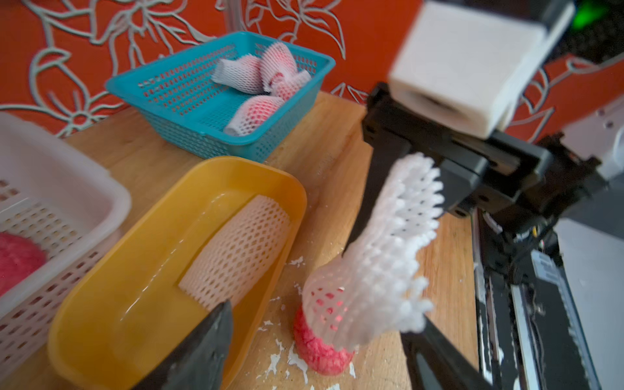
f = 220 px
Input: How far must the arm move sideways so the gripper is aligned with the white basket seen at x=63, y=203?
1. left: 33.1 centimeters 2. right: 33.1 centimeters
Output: 1.
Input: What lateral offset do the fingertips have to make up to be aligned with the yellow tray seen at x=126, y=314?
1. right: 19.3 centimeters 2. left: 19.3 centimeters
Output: 2.
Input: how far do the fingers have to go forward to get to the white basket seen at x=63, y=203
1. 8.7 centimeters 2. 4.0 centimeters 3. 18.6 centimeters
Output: 3.
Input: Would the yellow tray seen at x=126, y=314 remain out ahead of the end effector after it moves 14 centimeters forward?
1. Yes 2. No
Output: 2.
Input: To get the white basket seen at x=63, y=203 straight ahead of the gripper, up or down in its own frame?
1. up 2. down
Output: 2.
